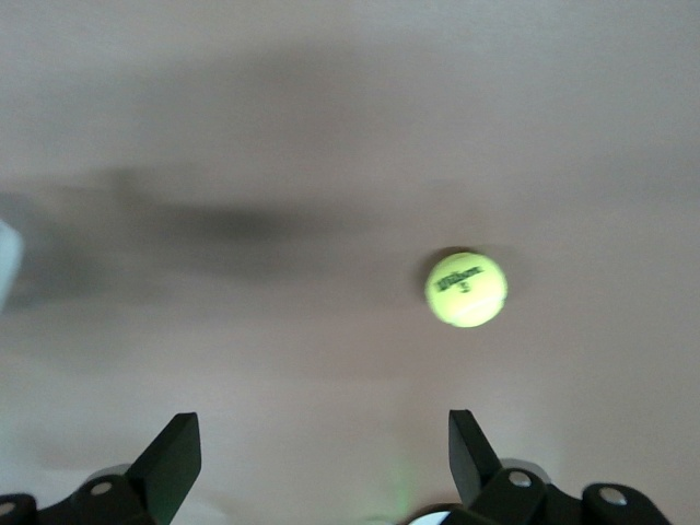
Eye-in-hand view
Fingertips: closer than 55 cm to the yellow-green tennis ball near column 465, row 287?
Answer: yes
